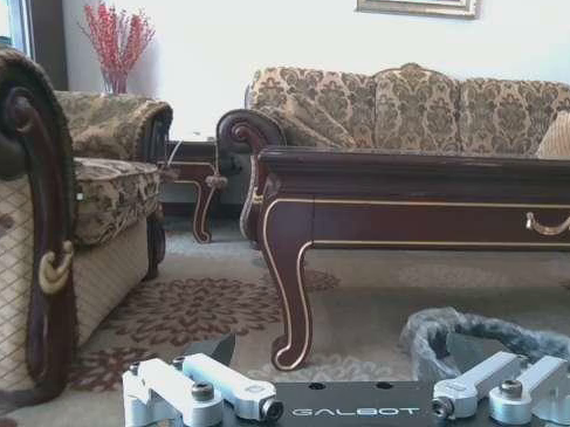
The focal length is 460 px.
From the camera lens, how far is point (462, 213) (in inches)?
40.56

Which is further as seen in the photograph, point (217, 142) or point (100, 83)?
point (100, 83)

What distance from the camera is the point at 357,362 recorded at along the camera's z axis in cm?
113.0

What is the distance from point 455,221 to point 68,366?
902 mm

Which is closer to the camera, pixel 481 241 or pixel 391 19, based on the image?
pixel 481 241

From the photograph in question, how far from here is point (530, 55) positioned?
3.062m

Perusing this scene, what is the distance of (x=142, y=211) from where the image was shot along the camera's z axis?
4.450 ft

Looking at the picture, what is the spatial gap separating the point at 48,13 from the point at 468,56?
8.538 ft

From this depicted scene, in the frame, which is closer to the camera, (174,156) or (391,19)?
(174,156)

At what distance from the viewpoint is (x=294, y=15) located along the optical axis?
9.846 feet

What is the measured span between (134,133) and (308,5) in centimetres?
190.8

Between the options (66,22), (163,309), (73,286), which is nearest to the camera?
(73,286)

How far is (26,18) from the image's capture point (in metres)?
2.582

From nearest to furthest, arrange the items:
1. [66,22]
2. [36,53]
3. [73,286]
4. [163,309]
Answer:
[73,286] < [163,309] < [36,53] < [66,22]

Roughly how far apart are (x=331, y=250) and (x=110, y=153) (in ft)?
3.727

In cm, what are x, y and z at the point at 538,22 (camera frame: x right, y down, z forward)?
(170.6, -128.4, 302.8)

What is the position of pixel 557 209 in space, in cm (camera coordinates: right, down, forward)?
(63.9, -0.9, 103.5)

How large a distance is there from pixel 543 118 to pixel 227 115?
6.446 feet

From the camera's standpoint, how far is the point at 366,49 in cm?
304.4

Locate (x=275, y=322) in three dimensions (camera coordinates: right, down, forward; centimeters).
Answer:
(-2.6, 32.4, 136.1)

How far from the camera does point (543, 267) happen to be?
2022 mm

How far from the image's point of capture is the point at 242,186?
9.826ft

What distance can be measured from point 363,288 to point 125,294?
0.824 m
